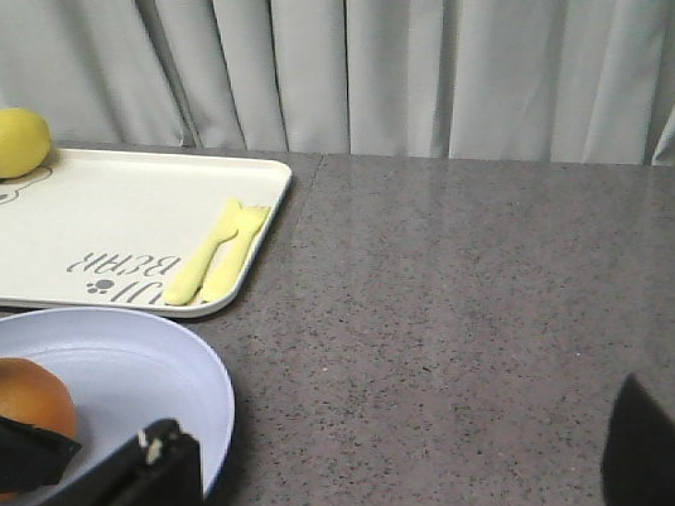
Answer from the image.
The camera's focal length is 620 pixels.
### How far must you still advance to be level with the plate located at (138, 366)? Measure in millimeters.
~252 mm

### Where does the plate located at (138, 366) sit laterally compared with the fingertips? Measure in millimeters.
left by 160 mm

